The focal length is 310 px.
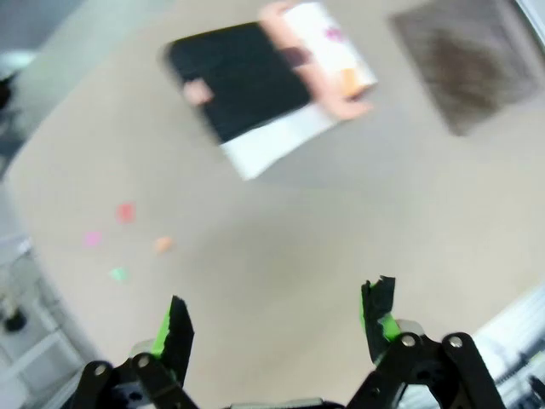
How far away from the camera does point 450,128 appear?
0.303 meters

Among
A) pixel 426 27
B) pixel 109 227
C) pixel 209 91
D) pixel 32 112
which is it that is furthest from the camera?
pixel 32 112

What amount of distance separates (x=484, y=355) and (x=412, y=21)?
64.2 centimetres

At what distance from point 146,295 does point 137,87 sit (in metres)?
0.259

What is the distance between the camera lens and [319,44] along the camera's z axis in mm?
241

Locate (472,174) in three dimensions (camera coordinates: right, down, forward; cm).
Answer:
(23.0, -5.4, 31.3)

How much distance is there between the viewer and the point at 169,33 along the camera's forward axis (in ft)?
0.998

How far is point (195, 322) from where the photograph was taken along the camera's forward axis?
36.7 centimetres

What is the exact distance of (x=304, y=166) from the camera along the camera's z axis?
325 millimetres

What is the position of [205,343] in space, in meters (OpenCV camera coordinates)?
(-0.095, 0.161, 0.372)

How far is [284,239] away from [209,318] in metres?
0.139

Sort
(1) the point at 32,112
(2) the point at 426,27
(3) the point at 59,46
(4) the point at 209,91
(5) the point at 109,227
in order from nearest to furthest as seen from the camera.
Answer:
(4) the point at 209,91 < (2) the point at 426,27 < (5) the point at 109,227 < (3) the point at 59,46 < (1) the point at 32,112

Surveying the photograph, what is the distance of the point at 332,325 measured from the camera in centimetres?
35.9

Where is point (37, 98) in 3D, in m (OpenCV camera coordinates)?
(-1.257, -0.634, 1.160)

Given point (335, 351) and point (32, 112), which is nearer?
point (335, 351)

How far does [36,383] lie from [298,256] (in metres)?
2.341

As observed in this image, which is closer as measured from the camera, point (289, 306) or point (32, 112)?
point (289, 306)

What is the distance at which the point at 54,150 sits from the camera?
1.112 ft

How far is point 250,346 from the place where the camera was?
0.369 metres

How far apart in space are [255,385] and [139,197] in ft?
0.954

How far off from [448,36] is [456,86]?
0.207 ft

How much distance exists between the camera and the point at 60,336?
1.387m

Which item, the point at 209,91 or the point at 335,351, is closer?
the point at 209,91
